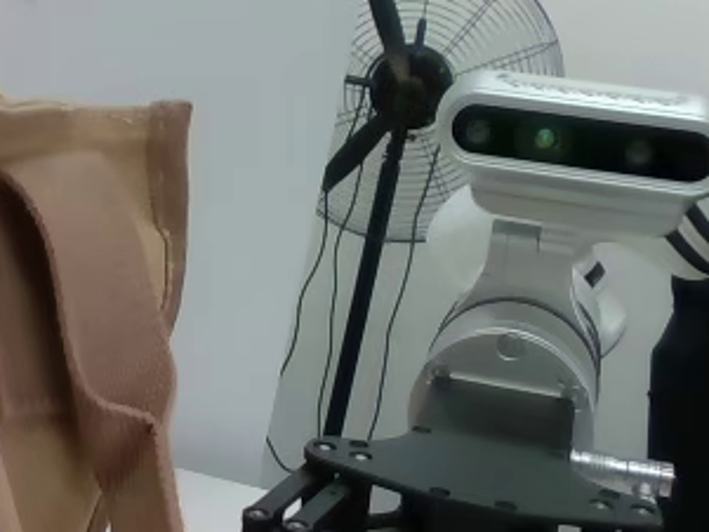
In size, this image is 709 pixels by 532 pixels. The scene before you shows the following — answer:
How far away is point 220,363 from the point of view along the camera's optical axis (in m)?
0.893

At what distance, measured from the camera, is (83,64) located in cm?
85.3

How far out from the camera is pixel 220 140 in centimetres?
86.4

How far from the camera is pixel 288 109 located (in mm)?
865

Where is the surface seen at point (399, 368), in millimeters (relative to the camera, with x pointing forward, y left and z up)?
(2964, -91, -210)

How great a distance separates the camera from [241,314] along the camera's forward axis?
2.916ft

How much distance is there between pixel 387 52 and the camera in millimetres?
2630

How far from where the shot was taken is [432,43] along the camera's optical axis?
2.694 metres

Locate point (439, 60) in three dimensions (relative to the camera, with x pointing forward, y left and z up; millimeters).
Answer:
(2667, -157, 383)

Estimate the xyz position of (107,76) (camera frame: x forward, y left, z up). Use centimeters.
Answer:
(85.5, 14.9, 11.5)

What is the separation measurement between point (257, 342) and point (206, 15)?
0.205 meters

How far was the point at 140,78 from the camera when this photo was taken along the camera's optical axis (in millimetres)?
856

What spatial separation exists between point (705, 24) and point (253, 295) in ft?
6.720

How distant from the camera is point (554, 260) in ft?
1.816
